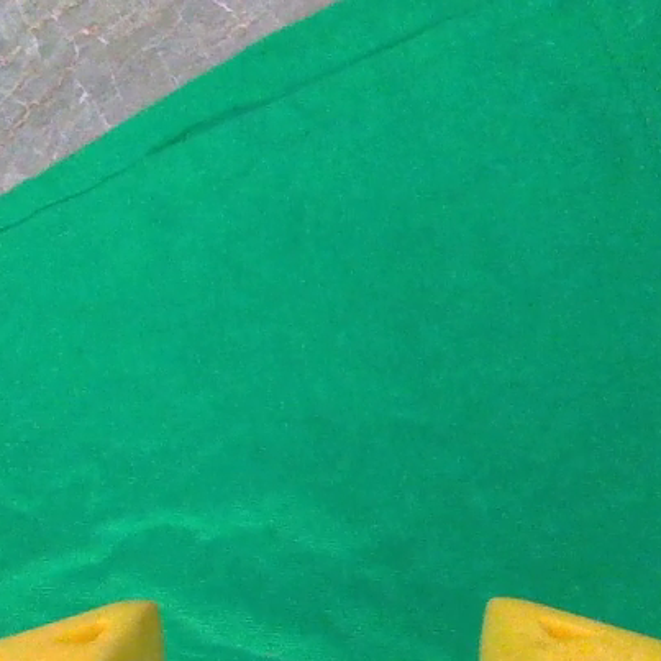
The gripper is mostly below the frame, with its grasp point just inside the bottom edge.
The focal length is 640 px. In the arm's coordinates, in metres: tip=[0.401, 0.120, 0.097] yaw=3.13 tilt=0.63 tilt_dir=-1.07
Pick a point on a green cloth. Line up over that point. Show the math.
Green cloth: at (437, 312)
Where the gripper would land: (420, 549)
Offset right in the image ≈ 0.005 m
Offset up in the image ≈ 0.061 m
Image right, in the arm's axes = (cos(yaw), sin(yaw)) = (cos(3.13), sin(3.13)) = (-1.000, 0.012)
Image up, in the arm's axes = (-sin(yaw), cos(yaw)) = (-0.012, -1.000)
Move = offset right · image right + offset up · image up = 0.005 · (-1.000, 0.012) + 0.061 · (-0.012, -1.000) = (-0.006, -0.061) m
Target = tip + move = (0.401, 0.120) + (-0.006, -0.061) = (0.395, 0.059) m
Length of the move = √((-0.006)² + (-0.061)²) = 0.061 m
Already lined up (within 0.02 m)? 0.061 ≥ 0.02, so no
